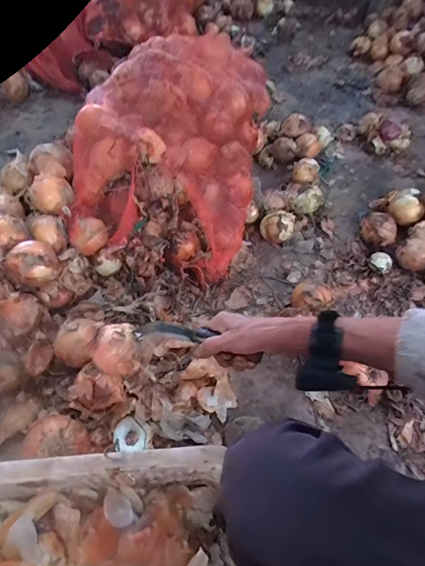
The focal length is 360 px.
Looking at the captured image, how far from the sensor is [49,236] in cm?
79.3

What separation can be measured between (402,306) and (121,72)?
904 millimetres

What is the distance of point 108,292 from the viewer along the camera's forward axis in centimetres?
85.5

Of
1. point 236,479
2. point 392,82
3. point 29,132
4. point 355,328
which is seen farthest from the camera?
point 392,82

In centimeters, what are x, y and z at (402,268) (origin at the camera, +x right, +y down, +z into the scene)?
(50.2, -3.9, 95.8)

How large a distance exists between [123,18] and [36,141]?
1.841ft

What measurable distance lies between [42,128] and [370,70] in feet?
4.86

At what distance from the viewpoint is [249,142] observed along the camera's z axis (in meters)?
0.95

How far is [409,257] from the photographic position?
94.7 centimetres

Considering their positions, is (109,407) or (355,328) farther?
(109,407)

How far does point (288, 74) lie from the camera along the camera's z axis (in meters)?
1.53

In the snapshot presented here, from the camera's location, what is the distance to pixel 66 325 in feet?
2.32

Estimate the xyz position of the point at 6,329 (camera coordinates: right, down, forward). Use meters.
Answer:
(-0.400, 0.091, 0.705)

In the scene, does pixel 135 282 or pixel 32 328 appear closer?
pixel 32 328

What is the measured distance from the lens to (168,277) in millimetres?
891

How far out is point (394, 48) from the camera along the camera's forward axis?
1.56 meters

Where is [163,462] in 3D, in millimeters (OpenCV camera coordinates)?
(-59, 215, 436)

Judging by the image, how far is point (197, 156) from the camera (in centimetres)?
87.2

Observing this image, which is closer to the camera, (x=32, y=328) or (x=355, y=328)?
(x=355, y=328)

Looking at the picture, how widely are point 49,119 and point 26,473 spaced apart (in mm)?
1182

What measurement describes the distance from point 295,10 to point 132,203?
161.5 cm

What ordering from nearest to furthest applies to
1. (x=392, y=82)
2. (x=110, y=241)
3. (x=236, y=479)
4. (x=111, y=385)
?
(x=236, y=479) < (x=111, y=385) < (x=110, y=241) < (x=392, y=82)

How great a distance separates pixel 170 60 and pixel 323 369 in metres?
0.84
